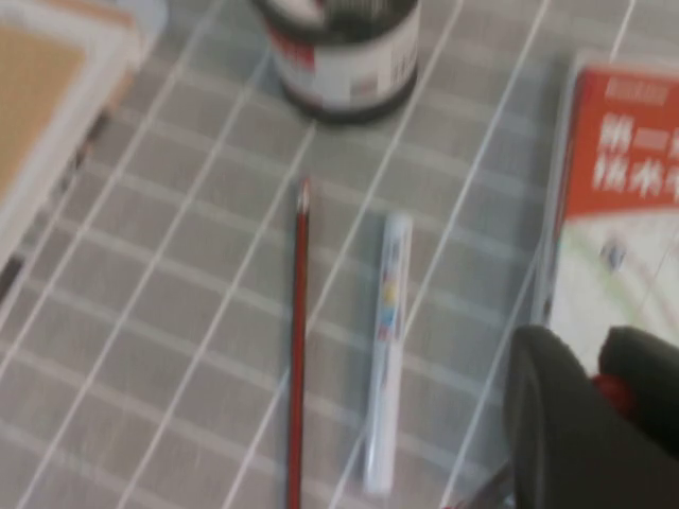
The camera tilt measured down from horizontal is 71°.
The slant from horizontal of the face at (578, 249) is 0°.
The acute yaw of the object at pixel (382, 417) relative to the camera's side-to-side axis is 84°.
